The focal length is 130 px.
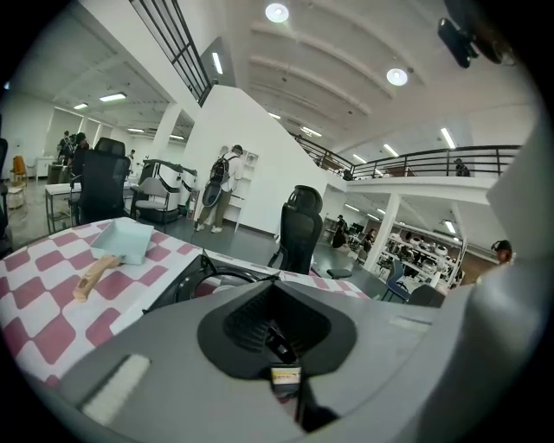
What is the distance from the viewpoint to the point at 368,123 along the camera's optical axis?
166.85 inches

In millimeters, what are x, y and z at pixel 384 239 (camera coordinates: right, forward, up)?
(3229, 3034, -587)

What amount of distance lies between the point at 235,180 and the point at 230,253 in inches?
52.05

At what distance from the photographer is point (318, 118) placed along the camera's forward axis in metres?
5.53

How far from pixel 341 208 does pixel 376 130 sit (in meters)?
3.85

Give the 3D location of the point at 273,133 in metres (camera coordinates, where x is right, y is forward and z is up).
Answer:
(0.044, 2.958, 2.166)

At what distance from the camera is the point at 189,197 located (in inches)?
101.33

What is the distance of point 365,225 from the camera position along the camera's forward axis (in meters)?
6.06

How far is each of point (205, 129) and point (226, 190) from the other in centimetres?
196.6

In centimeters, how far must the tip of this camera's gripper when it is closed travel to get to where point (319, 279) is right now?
52.4

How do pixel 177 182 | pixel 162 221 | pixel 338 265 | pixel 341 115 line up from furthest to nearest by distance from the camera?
pixel 341 115 → pixel 338 265 → pixel 177 182 → pixel 162 221

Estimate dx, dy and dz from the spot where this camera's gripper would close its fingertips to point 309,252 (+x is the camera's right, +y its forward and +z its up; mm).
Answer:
(220, 658, -152)

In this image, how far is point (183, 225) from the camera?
7.175 feet

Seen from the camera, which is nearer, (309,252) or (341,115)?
(309,252)

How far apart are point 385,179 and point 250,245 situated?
431.3cm

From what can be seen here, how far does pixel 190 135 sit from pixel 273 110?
210.75 inches

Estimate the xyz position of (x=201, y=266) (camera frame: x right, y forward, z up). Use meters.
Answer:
(-0.152, 0.250, -0.104)

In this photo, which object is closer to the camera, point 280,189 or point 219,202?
point 219,202

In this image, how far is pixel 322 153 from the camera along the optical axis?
4.82 m

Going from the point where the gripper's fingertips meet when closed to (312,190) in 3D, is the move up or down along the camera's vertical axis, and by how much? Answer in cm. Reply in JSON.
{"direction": "up", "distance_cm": 23.0}

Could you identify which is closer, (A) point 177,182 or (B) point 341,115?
(A) point 177,182

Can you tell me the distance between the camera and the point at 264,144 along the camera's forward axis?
297.0cm

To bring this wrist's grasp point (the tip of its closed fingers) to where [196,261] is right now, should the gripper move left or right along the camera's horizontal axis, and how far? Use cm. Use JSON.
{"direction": "left", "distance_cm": 17.7}

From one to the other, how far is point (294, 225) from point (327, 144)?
8.20 metres

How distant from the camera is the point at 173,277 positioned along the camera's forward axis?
0.19 metres

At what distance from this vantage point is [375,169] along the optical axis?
3.92m

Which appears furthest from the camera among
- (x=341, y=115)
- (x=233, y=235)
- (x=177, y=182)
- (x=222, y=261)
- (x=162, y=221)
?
(x=341, y=115)
